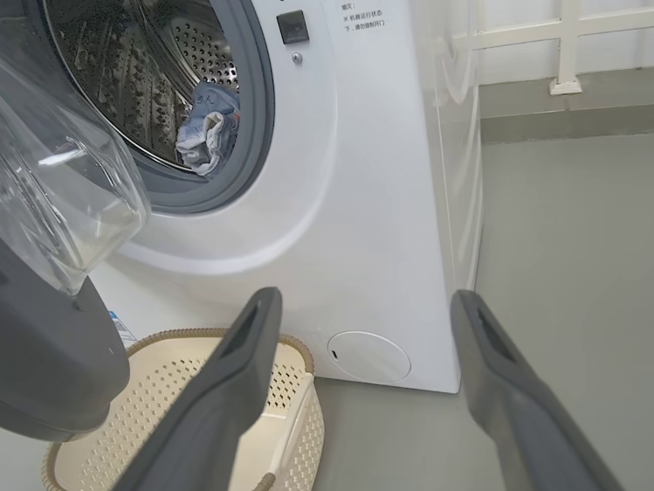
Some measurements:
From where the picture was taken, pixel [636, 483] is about 40.8 centimeters away.
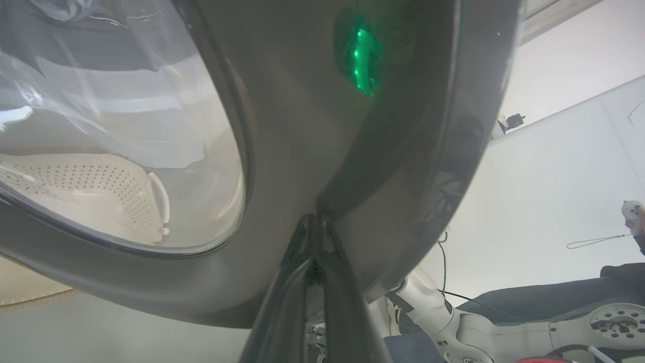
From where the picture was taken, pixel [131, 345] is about 45.1 centimeters away.
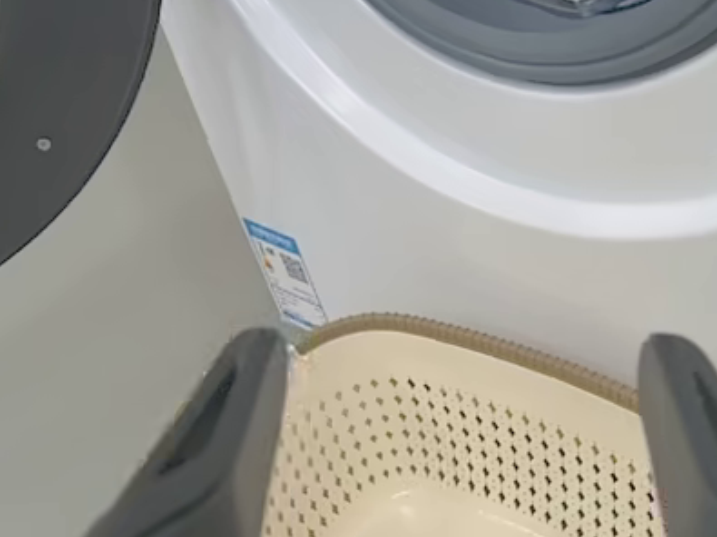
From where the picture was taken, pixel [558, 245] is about 47.3 centimeters away.
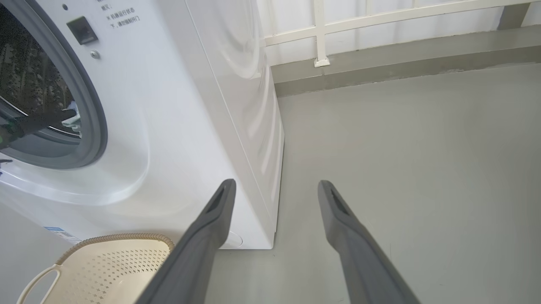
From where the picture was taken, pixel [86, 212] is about 40.2 centimeters away.
